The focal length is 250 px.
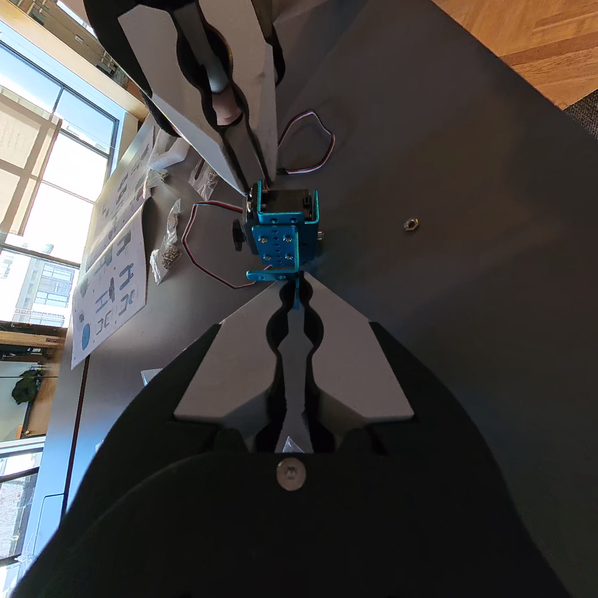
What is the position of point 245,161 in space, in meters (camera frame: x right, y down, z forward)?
(-0.055, -0.144, 0.262)

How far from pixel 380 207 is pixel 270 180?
69 millimetres

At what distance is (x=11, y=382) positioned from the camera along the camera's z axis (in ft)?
13.575

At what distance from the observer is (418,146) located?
0.148 metres

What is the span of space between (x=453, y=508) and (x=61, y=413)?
61.5cm

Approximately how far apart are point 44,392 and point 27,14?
19.066 ft

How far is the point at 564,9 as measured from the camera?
0.997 metres

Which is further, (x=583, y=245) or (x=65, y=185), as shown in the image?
(x=65, y=185)

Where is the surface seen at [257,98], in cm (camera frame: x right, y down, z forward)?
(-2.1, -10.0, 12.5)

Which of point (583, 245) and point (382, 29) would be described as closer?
point (583, 245)

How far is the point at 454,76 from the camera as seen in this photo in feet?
0.474

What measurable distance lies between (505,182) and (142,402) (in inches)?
6.64

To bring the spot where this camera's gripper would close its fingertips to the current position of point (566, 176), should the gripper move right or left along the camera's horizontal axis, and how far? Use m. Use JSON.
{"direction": "right", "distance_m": 0.112}

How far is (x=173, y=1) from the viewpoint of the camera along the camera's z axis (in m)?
0.134

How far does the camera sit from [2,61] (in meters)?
3.560

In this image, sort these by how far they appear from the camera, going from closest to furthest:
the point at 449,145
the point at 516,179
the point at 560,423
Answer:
1. the point at 560,423
2. the point at 516,179
3. the point at 449,145

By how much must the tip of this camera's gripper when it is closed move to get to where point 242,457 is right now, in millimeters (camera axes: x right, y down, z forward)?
(-11, 48, -100)

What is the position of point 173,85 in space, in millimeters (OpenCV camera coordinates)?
(-62, -106, 125)

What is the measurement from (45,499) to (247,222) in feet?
1.828

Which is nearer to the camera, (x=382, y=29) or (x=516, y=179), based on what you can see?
(x=516, y=179)

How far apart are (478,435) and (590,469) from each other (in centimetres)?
6.3

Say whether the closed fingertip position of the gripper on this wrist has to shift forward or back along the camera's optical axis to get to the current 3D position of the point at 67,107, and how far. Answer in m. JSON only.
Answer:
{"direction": "forward", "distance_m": 4.070}

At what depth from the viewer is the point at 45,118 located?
3.783 meters

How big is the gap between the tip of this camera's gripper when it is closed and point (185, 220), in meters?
0.235

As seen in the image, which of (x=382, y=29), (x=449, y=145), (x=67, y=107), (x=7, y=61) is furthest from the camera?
(x=67, y=107)

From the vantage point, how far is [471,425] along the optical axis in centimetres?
6.2

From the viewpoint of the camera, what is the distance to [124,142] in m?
4.485
